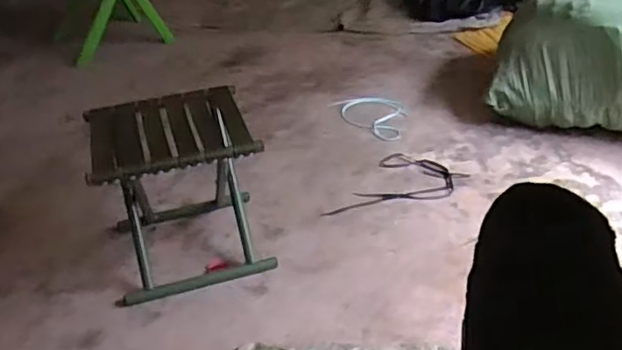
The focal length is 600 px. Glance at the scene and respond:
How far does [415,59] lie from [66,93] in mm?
1295

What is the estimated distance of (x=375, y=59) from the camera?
7.294 feet

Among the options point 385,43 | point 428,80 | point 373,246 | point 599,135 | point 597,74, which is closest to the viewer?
point 373,246

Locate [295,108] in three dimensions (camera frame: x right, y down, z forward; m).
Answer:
(-0.049, -0.212, 1.933)

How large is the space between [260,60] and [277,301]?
1271mm

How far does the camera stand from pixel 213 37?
2.41m

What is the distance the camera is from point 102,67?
2276 millimetres

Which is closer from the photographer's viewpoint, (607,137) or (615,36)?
(615,36)

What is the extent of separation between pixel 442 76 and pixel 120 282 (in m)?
1.23

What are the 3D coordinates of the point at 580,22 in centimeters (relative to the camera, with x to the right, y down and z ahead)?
(65.5, -37.2, 146.8)

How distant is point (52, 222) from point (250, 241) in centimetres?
60.9

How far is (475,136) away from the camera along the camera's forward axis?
1652 millimetres

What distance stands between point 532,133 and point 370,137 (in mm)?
440

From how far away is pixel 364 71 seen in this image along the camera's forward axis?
7.014ft

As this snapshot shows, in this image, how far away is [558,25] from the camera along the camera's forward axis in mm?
1503

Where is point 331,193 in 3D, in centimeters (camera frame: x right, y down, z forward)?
(5.3, 4.8, 154.3)

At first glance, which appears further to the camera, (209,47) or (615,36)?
(209,47)

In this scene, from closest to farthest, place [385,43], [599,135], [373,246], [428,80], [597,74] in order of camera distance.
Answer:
[373,246], [597,74], [599,135], [428,80], [385,43]

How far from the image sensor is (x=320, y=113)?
1.87 meters

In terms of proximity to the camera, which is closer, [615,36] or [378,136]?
[615,36]

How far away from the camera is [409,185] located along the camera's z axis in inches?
57.68

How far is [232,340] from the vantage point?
1112 millimetres

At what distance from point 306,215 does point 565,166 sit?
66.4 centimetres
